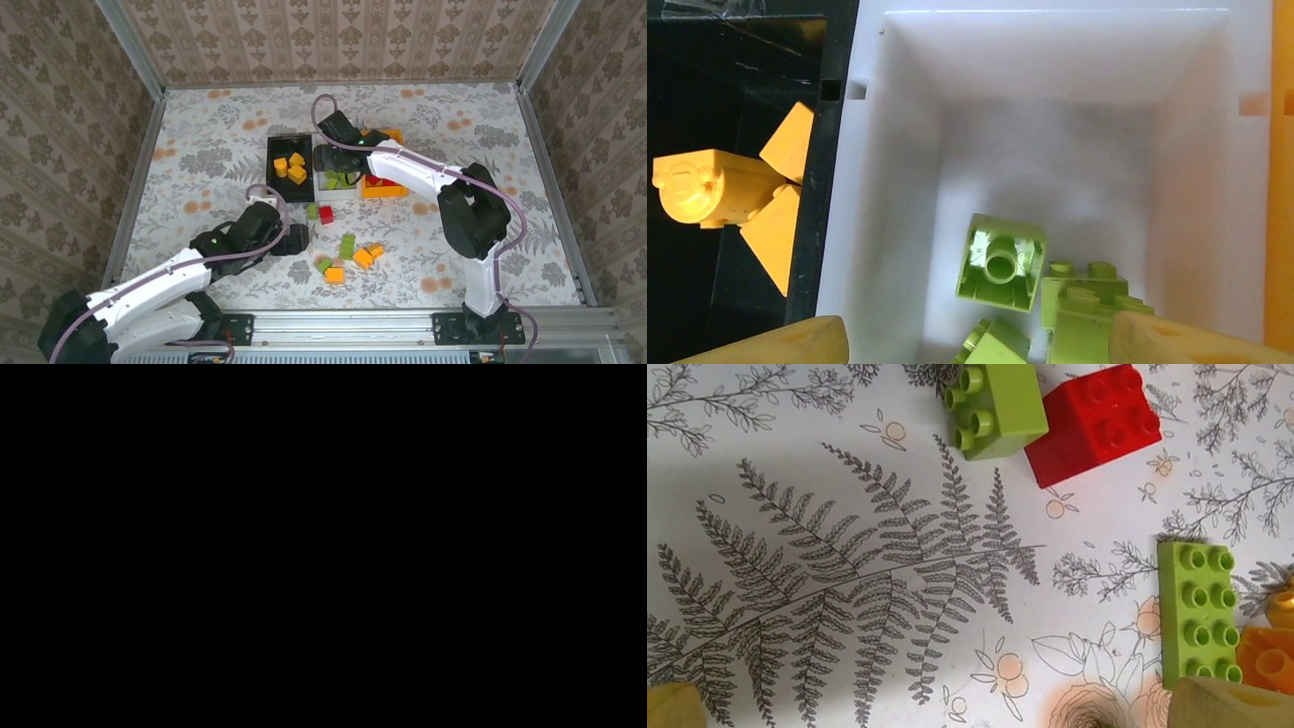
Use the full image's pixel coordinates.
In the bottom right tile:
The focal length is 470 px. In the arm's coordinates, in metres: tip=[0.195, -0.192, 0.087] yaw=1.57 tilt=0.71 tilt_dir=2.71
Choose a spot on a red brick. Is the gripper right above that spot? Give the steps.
Red brick: at (1094, 423)
Where the gripper would land: (863, 666)
Gap right in the picture ≈ 0.072 m
Gap up in the picture ≈ 0.081 m
Picture right, in the arm's axes = (cos(yaw), sin(yaw)) = (cos(1.57), sin(1.57)) = (0.001, 1.000)
Picture up, in the arm's axes = (-sin(yaw), cos(yaw)) = (-1.000, 0.001)
Move = gap right × picture right + gap up × picture up = 0.072 × (0.001, 1.000) + 0.081 × (-1.000, 0.001) = (-0.081, 0.072) m
New position = tip + move = (0.195, -0.192) + (-0.081, 0.072) = (0.114, -0.120) m
Distance to move = √((-0.081)² + 0.072²) = 0.108 m
Lined up (within 0.02 m)? 0.108 ≥ 0.02, so no
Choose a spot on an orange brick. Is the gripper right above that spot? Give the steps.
Orange brick: at (1277, 656)
Where the gripper would land: (863, 666)
Gap right in the picture ≈ 0.174 m
Gap up in the picture ≈ -0.003 m
Picture right, in the arm's axes = (cos(yaw), sin(yaw)) = (cos(1.57), sin(1.57)) = (0.001, 1.000)
Picture up, in the arm's axes = (-sin(yaw), cos(yaw)) = (-1.000, 0.001)
Move = gap right × picture right + gap up × picture up = 0.174 × (0.001, 1.000) + (-0.003) × (-1.000, 0.001) = (0.003, 0.174) m
New position = tip + move = (0.195, -0.192) + (0.003, 0.174) = (0.198, -0.018) m
Distance to move = √(0.003² + 0.174²) = 0.174 m
Lined up (within 0.02 m)? 0.174 ≥ 0.02, so no
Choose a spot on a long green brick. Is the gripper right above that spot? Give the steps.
Long green brick: at (1198, 611)
Where the gripper would land: (863, 666)
Gap right in the picture ≈ 0.142 m
Gap up in the picture ≈ 0.017 m
Picture right, in the arm's axes = (cos(yaw), sin(yaw)) = (cos(1.57), sin(1.57)) = (0.001, 1.000)
Picture up, in the arm's axes = (-sin(yaw), cos(yaw)) = (-1.000, 0.001)
Move = gap right × picture right + gap up × picture up = 0.142 × (0.001, 1.000) + 0.017 × (-1.000, 0.001) = (-0.017, 0.142) m
New position = tip + move = (0.195, -0.192) + (-0.017, 0.142) = (0.178, -0.050) m
Distance to move = √((-0.017)² + 0.142²) = 0.143 m
Lined up (within 0.02 m)? 0.143 ≥ 0.02, so no
